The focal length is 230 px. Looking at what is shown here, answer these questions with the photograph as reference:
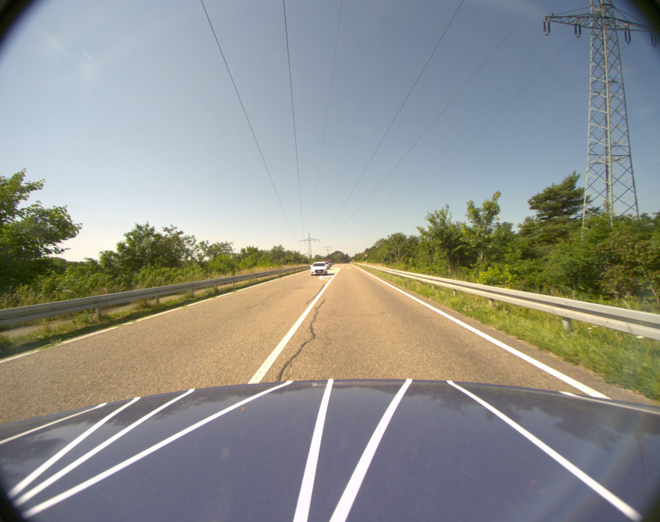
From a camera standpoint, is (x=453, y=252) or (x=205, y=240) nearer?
(x=453, y=252)

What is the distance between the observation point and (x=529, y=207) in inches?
1332

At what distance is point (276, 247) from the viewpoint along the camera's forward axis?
237 feet

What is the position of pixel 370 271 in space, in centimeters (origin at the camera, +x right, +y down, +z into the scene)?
(517, 105, 3059)

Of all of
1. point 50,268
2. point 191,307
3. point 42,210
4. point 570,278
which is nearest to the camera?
point 191,307

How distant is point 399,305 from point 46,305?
39.4 ft

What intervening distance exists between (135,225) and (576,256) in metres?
36.3

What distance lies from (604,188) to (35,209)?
144 feet

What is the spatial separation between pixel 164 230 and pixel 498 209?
3102 cm

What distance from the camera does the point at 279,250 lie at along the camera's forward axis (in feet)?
236

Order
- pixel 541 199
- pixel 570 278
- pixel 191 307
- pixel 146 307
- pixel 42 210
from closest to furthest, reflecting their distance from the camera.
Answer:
pixel 146 307 → pixel 191 307 → pixel 42 210 → pixel 570 278 → pixel 541 199

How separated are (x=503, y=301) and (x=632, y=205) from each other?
3354 cm

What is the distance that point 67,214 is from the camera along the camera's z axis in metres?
11.8

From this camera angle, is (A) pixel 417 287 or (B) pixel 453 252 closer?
(A) pixel 417 287

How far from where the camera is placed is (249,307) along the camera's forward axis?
8.79 m

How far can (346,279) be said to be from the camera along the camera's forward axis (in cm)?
2019

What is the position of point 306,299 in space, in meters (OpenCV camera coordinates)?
(-1.09, 1.57, 10.15)

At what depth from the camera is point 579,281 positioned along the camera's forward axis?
18007 mm

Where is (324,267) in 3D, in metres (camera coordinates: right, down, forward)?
(-0.77, 0.42, 25.58)

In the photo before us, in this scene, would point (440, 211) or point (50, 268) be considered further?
point (440, 211)

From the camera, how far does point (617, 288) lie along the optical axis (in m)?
9.15

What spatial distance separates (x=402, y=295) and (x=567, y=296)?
15.1 metres

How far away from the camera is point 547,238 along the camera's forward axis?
107 feet
